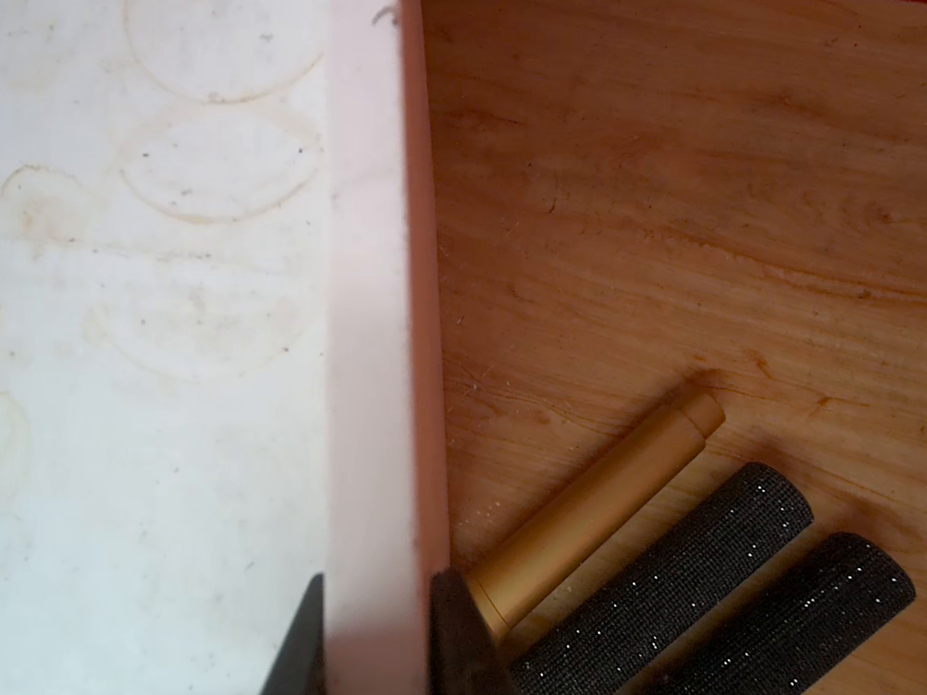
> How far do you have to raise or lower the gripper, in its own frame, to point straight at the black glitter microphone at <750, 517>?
Down by 13.9 cm.
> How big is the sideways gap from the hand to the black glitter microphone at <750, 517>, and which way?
Right by 20.2 cm.
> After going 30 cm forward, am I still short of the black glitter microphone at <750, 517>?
No.
